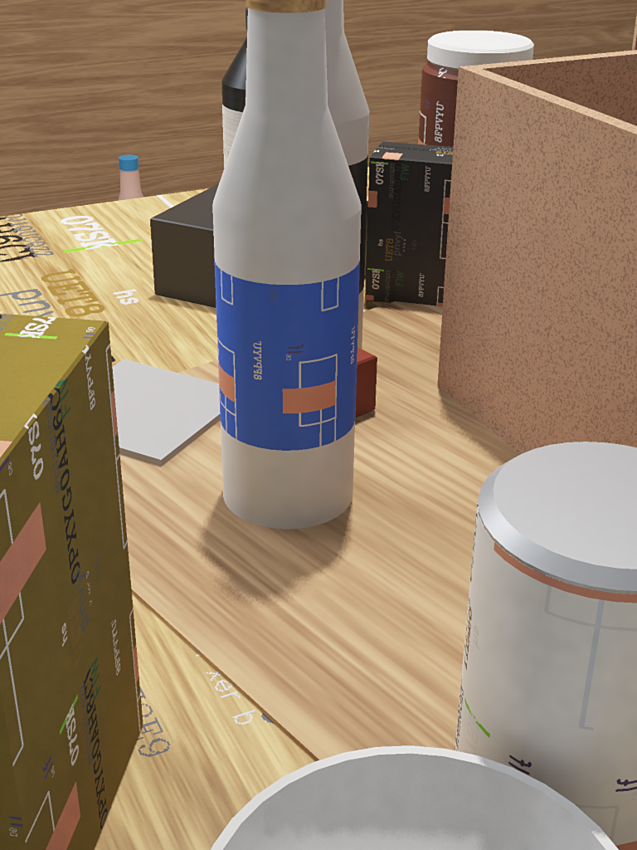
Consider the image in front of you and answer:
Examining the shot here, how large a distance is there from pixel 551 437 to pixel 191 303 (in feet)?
0.930

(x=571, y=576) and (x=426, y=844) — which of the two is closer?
(x=571, y=576)

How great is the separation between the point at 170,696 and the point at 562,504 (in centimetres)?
17.1

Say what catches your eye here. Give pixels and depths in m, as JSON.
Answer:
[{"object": "bottle", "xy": [287, 283], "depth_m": 0.449}]

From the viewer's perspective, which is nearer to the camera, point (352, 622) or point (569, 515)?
point (569, 515)

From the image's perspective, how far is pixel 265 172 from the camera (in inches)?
17.15

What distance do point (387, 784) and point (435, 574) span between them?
15.3 centimetres

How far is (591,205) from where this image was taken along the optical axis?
1.555ft

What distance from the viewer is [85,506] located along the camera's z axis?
0.319 meters

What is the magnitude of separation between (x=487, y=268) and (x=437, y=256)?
15.4 cm

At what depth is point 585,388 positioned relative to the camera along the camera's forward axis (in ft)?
1.652

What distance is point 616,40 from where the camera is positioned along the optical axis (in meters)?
3.446

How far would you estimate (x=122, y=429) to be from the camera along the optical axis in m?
0.574

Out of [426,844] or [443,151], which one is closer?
[426,844]

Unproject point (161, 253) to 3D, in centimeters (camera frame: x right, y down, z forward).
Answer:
(-9.9, -10.8, 72.3)

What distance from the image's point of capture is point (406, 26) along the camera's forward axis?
10.360ft

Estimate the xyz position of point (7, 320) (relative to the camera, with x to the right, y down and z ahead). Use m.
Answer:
(-0.088, -0.030, 0.325)

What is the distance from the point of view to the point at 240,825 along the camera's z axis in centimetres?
30.7
